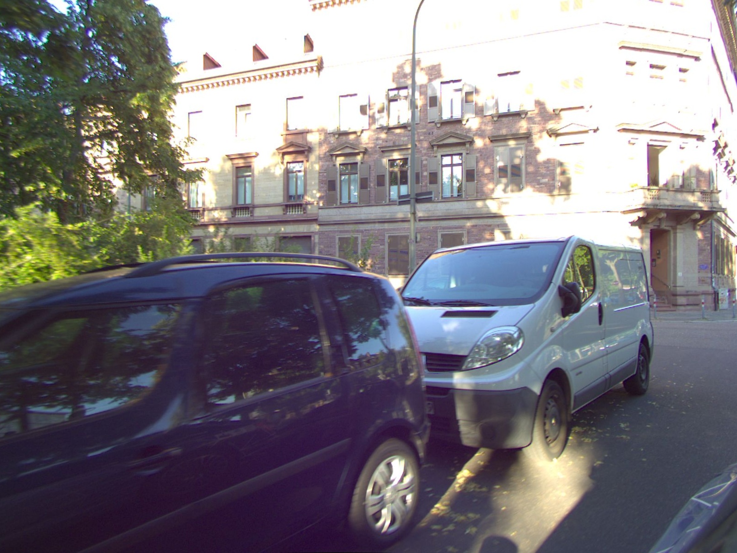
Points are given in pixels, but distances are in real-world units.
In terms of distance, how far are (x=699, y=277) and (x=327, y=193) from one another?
62.3 ft

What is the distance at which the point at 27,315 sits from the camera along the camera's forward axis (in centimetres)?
156

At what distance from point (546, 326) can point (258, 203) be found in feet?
79.9

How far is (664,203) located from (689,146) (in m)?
4.54

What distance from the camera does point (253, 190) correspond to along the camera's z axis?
26633 mm

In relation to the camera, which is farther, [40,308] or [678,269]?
[678,269]

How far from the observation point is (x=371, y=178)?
81.6 feet

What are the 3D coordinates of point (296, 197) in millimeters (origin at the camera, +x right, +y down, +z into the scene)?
(-4205, -4365, 26151)

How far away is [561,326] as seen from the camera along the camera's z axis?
164 inches

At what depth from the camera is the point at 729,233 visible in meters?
28.8

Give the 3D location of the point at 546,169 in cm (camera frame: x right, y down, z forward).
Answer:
(855, -498, 2264)

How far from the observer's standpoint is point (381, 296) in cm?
292

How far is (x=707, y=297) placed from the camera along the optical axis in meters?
23.6

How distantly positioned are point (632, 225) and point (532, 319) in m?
21.5

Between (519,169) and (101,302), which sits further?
(519,169)

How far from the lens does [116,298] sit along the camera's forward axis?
1.81m

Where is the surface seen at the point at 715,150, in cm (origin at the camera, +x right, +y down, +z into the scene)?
(1725, -606, 2401)

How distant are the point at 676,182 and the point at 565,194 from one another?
16.4ft

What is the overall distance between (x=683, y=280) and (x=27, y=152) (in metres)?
26.9

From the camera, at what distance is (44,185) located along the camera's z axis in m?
10.7

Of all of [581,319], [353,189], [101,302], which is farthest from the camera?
[353,189]

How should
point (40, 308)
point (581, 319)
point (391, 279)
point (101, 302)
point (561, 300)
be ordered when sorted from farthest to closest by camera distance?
point (581, 319), point (561, 300), point (391, 279), point (101, 302), point (40, 308)
